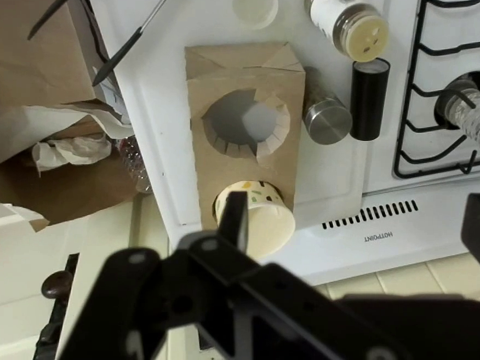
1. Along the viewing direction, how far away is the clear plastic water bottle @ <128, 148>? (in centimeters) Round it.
72
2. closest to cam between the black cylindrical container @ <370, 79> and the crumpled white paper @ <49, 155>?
black cylindrical container
